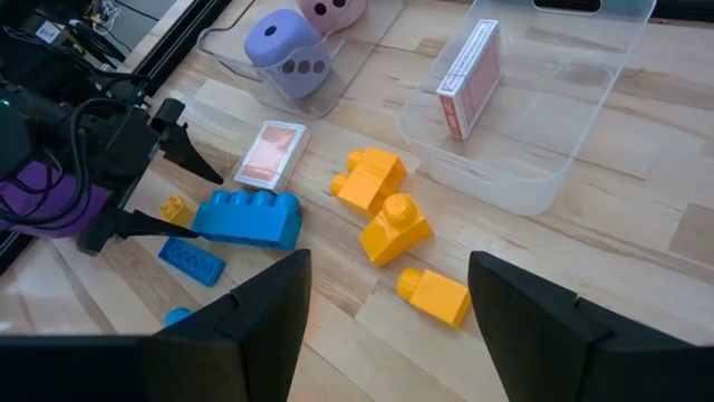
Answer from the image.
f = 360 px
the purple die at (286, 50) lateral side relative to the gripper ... Left
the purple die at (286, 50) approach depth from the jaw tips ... 14.3 in
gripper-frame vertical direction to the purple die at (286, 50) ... Up
